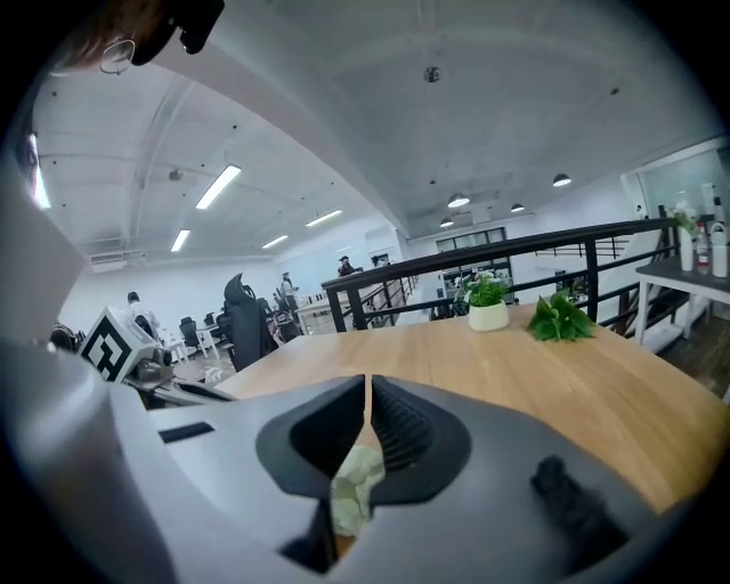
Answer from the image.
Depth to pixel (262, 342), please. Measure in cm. 80.8cm.
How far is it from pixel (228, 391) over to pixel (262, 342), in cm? 40.3cm.
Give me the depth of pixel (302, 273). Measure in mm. 5723mm.
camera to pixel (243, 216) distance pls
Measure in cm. 412.6cm.
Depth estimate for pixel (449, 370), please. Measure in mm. 348mm.
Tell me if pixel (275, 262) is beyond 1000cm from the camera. No.
